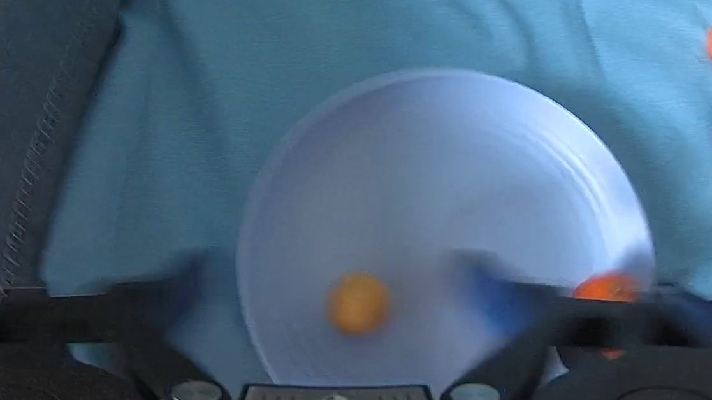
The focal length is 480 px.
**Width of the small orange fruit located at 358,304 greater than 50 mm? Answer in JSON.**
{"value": false}

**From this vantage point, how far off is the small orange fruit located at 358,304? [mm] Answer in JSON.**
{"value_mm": 200}

